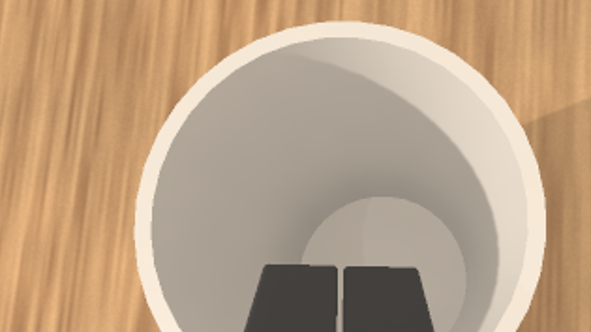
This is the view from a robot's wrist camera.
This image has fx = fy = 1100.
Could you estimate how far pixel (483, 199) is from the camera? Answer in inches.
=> around 9.0 inches
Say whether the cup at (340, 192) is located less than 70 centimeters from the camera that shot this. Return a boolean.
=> true
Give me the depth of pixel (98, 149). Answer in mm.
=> around 312 millimeters
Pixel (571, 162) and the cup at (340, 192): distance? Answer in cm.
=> around 6.3 centimeters
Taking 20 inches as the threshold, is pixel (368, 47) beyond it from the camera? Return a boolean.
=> false
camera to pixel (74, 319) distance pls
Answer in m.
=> around 0.303 meters
